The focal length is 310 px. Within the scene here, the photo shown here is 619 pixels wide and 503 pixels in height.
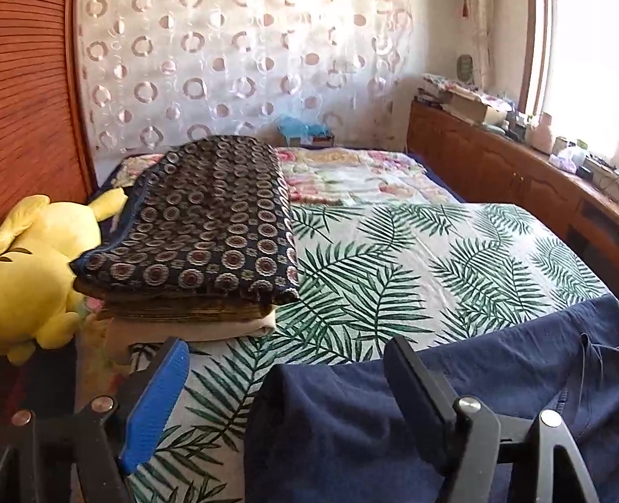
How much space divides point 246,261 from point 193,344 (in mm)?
89

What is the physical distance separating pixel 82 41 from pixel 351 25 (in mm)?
1696

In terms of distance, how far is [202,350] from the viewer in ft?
0.743

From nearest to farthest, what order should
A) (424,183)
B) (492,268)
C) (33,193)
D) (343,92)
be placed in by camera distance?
1. (492,268)
2. (33,193)
3. (424,183)
4. (343,92)

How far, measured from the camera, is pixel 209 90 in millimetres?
1656

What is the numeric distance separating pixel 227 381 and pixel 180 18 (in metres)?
1.970

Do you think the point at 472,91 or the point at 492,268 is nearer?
the point at 492,268

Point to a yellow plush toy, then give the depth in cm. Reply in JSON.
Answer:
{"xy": [27, 278], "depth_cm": 32.9}

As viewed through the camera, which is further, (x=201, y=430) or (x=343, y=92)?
(x=343, y=92)

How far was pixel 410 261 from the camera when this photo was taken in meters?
0.347

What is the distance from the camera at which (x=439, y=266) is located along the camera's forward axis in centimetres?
34.5

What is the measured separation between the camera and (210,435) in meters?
0.171

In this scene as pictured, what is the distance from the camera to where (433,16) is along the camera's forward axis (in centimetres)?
165.2

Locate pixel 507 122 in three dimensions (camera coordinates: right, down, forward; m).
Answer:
(1.217, -0.791, 1.492)

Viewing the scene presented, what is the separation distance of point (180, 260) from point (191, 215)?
8.6 cm

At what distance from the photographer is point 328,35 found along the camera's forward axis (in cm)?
162.5

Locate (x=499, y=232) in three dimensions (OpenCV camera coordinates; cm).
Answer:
(30.4, -3.2, 42.8)

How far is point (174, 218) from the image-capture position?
0.873ft

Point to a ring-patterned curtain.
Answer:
[243,52]
